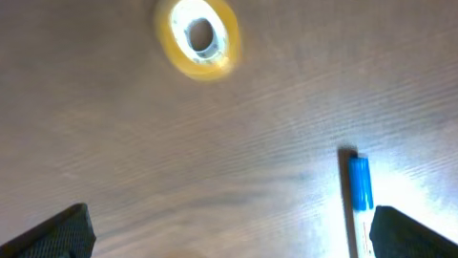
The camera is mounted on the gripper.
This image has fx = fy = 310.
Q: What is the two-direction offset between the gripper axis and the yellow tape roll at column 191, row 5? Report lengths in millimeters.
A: left by 28 millimeters, up by 47 millimeters
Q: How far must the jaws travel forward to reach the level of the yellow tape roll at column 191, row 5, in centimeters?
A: 13.5 centimeters
